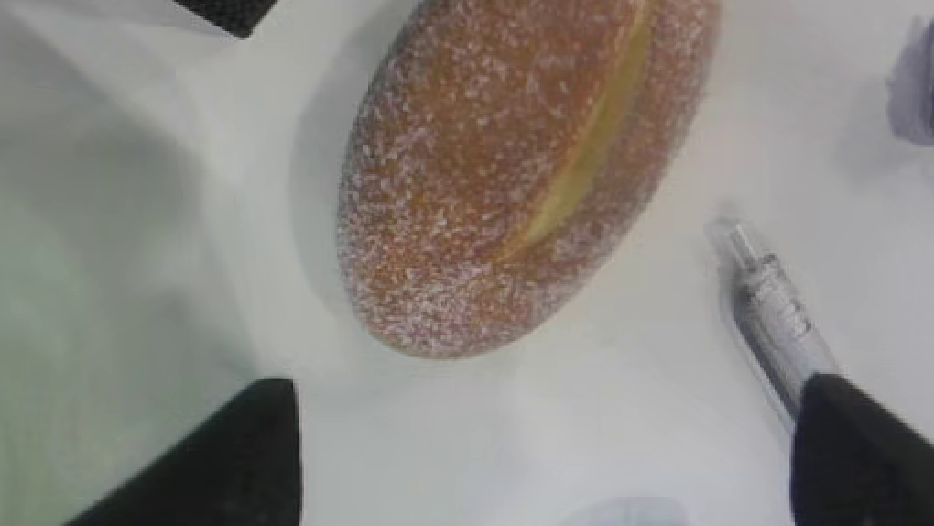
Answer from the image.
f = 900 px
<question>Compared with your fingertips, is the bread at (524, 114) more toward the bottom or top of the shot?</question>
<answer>Top</answer>
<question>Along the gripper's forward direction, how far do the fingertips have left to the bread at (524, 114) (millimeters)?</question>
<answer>59 millimeters</answer>
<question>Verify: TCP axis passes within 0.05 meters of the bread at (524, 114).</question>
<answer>Yes</answer>
